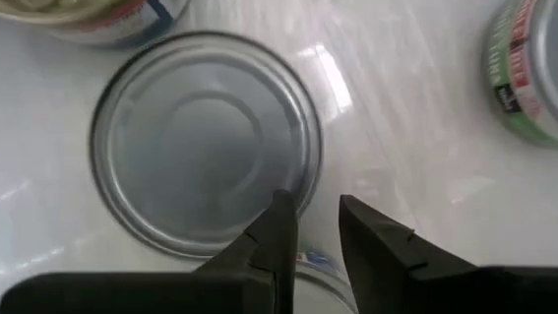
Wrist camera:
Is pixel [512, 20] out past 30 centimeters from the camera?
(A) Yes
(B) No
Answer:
B
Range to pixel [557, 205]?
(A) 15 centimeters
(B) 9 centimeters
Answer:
A
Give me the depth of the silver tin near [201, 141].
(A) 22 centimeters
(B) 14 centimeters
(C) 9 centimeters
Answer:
B
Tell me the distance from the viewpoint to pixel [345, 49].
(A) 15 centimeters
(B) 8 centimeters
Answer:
A
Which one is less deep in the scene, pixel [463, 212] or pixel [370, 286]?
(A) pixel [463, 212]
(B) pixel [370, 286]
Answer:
B
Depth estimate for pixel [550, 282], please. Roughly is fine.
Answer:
3 centimeters
